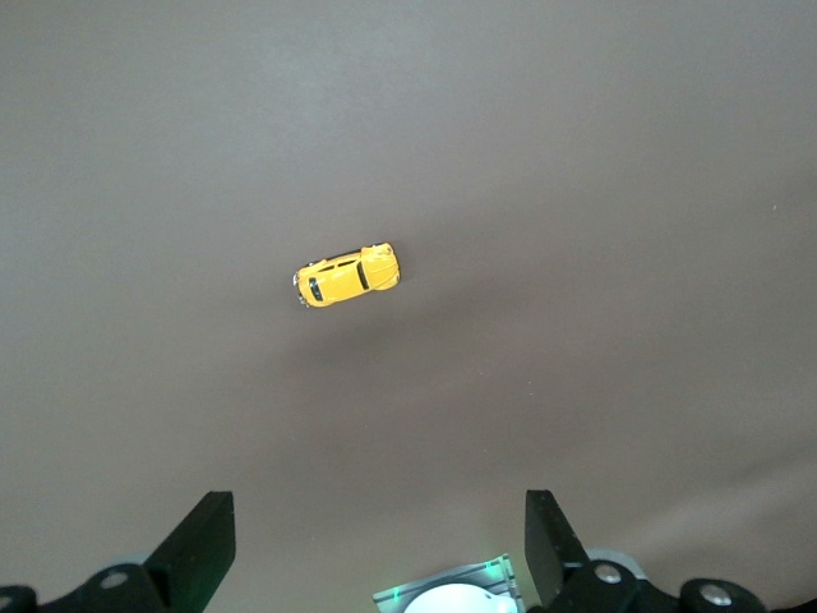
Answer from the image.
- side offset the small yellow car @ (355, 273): 5 cm to the left.
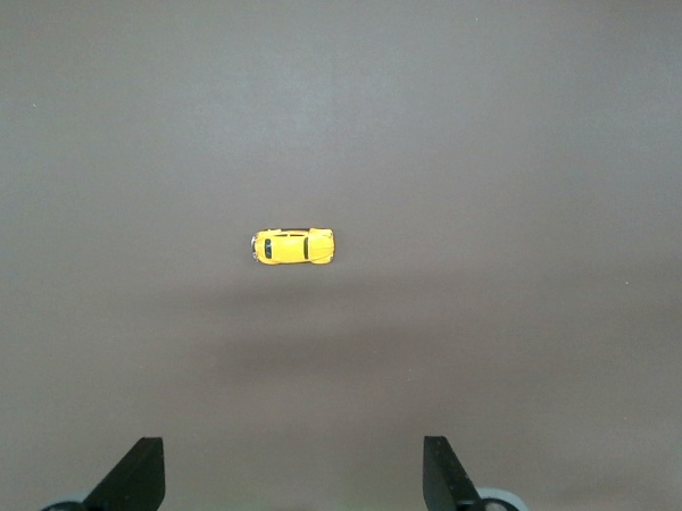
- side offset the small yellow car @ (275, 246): 5 cm to the left.
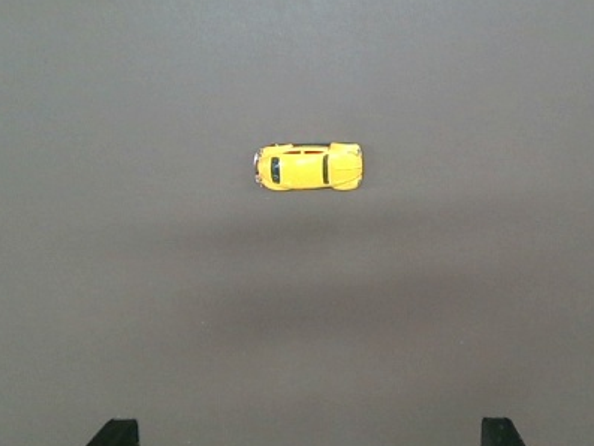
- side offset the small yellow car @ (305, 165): 3 cm to the left.
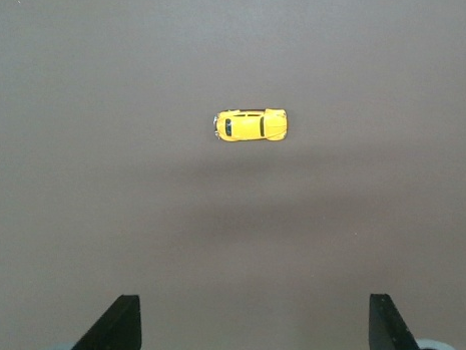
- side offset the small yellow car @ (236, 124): 6 cm to the left.
